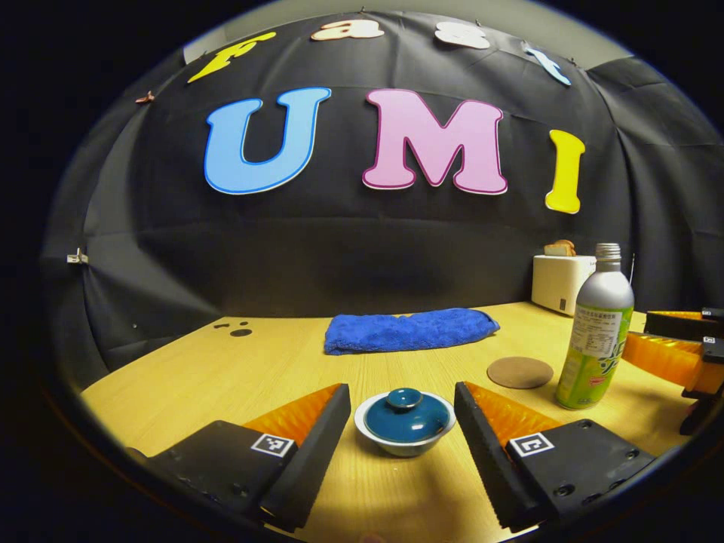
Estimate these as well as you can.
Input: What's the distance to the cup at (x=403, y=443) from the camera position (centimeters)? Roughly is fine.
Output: I'd estimate 12 cm.
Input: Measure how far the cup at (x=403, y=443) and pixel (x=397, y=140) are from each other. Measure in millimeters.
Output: 592 mm or so.
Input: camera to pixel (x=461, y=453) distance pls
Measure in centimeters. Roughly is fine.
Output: About 13 cm from the camera.
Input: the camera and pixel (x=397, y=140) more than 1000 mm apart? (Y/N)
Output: N.
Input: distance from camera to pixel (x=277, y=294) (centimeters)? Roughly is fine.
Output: That's 58 cm.
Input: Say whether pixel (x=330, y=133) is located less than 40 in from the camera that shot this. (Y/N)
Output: Y.
